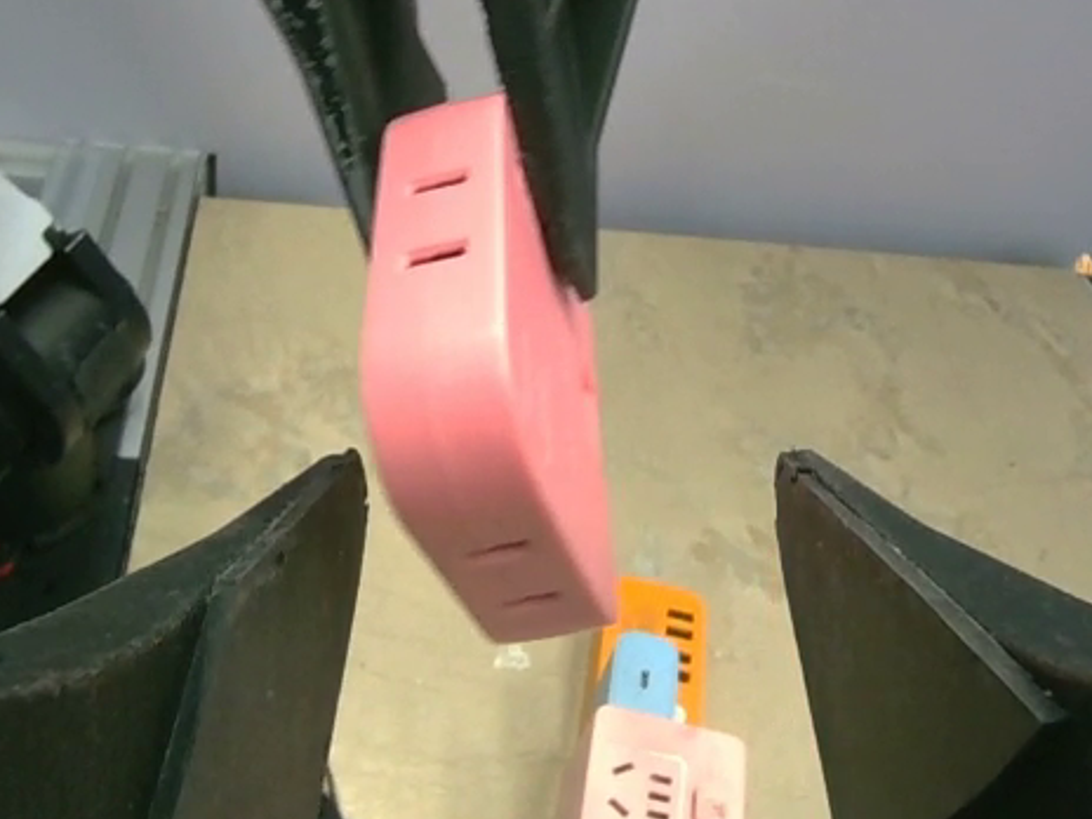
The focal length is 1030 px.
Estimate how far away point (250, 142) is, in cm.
70.8
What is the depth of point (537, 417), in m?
0.11
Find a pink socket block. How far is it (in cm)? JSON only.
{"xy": [478, 333], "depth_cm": 10.9}
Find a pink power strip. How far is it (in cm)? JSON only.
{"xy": [657, 782], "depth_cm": 36.7}
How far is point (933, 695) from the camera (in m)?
0.08
